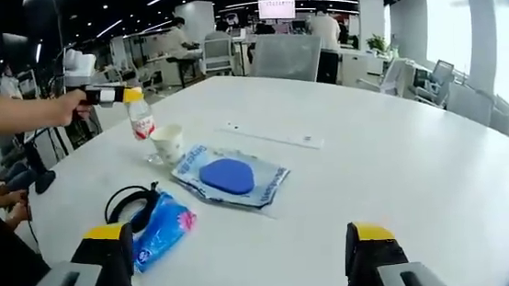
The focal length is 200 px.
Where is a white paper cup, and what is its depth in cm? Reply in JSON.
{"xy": [168, 143], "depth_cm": 38.1}
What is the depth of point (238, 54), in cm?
341.4
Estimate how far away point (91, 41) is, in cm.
406.4
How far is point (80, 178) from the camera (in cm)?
41.0
